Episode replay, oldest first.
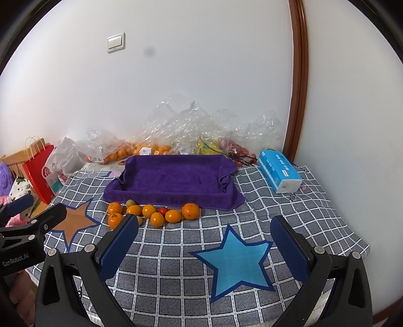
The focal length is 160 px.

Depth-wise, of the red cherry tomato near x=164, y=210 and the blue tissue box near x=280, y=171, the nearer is the red cherry tomato.
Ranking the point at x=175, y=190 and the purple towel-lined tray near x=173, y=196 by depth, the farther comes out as the point at x=175, y=190.
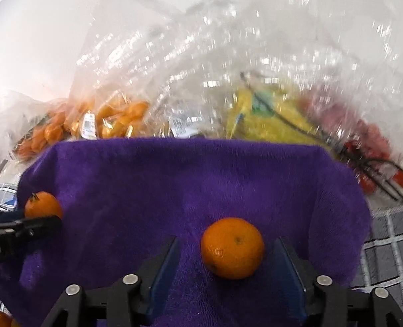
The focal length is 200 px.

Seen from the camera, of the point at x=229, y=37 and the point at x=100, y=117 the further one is the point at x=100, y=117.
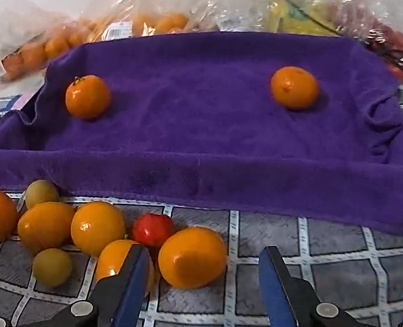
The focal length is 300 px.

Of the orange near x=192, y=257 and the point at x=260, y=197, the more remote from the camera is the point at x=260, y=197.
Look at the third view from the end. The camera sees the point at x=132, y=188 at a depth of 43.5 cm.
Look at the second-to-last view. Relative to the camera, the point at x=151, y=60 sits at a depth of 23.8 cm.
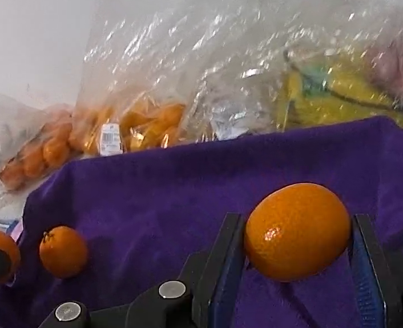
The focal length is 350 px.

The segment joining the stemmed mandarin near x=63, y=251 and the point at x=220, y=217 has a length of 13.3 cm.
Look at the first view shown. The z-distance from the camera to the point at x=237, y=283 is 21.9 cm.
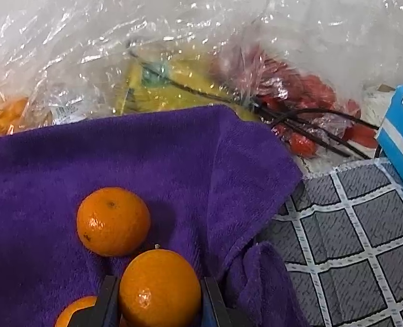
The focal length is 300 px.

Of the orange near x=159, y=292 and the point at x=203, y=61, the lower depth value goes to the orange near x=159, y=292.
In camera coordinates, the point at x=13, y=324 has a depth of 12.7 cm.
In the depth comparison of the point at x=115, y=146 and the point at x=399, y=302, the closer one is the point at x=399, y=302.
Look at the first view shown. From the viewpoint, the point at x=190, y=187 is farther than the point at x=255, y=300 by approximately 25.4 cm.
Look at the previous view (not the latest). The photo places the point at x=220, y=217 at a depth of 27.5 cm.
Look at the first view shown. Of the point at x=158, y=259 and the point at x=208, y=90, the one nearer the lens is the point at x=158, y=259.
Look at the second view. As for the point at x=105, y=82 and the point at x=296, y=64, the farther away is the point at x=105, y=82.
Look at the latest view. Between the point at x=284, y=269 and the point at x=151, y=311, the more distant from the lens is the point at x=284, y=269.
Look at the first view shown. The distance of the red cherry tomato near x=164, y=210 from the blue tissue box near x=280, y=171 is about 33.1 cm.
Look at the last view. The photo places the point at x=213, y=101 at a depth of 24.5 cm.
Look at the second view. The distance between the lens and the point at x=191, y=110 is 22.0 cm.
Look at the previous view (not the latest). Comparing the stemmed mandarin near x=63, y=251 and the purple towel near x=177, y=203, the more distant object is the purple towel.
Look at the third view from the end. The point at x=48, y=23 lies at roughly 37.7 cm from the camera.
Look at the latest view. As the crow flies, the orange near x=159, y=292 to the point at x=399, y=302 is 13.2 cm.
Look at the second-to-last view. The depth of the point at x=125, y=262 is 27.2 cm.
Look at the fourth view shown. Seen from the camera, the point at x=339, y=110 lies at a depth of 27.4 cm.
